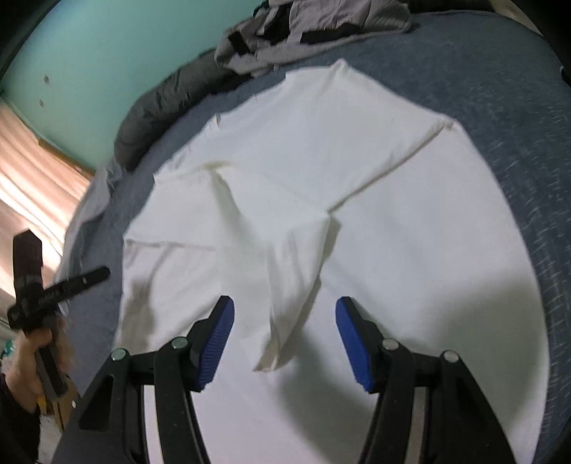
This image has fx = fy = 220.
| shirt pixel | <392, 221> |
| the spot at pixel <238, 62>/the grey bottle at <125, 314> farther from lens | no grey bottle visible |
